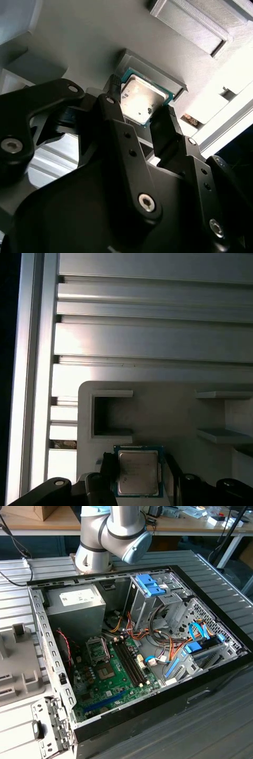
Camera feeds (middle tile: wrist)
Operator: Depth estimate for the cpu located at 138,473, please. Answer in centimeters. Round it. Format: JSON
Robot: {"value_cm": 15}
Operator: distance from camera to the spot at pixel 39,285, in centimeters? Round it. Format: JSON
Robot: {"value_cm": 20}
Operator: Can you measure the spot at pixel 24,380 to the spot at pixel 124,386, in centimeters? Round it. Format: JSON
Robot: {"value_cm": 9}
